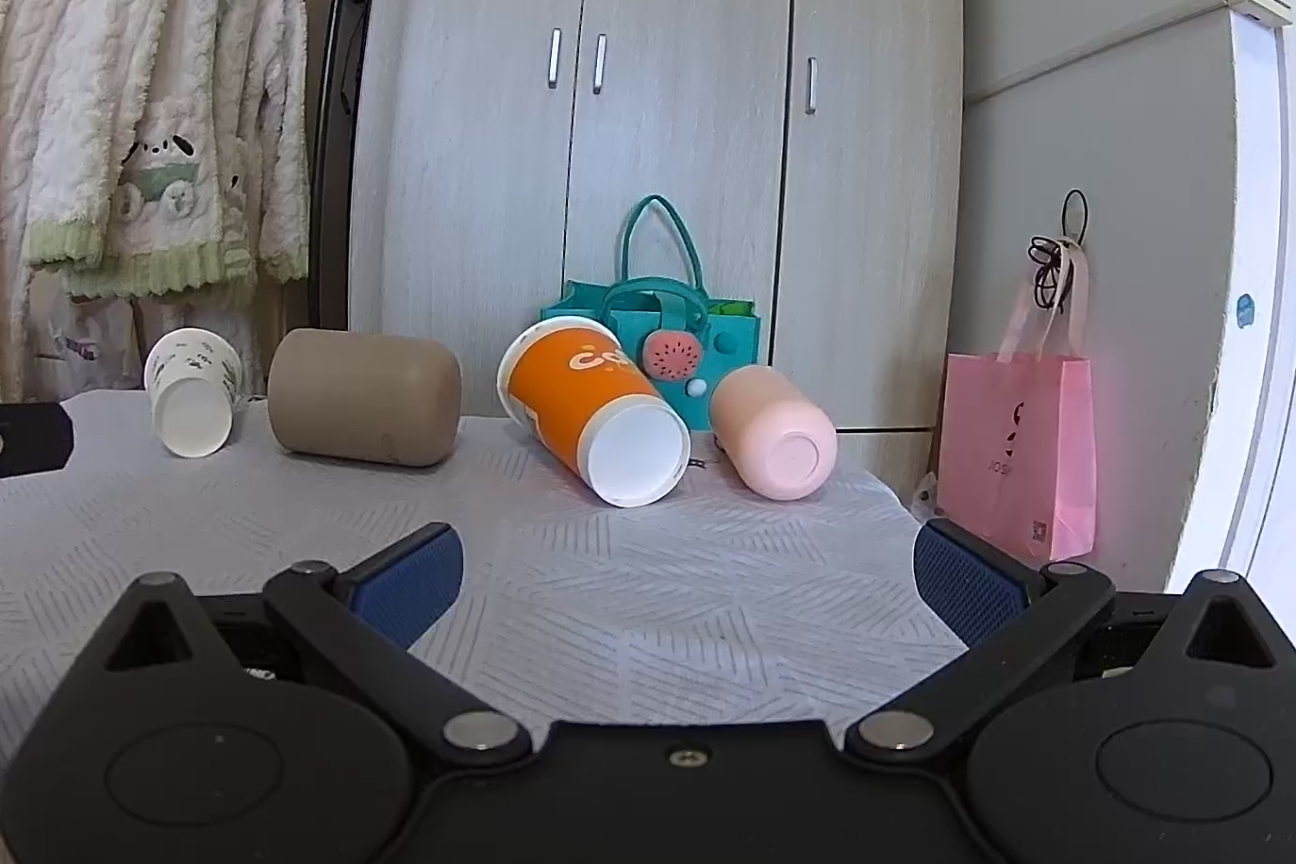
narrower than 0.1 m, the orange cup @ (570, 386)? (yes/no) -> Yes
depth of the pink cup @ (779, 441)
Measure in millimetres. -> 382 mm
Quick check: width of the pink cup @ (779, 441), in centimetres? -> 5.6 cm
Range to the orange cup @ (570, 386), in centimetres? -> 39.1 cm
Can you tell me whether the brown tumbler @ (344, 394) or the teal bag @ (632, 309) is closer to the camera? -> The brown tumbler
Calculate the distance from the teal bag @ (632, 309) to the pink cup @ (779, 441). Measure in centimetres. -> 65.5 cm
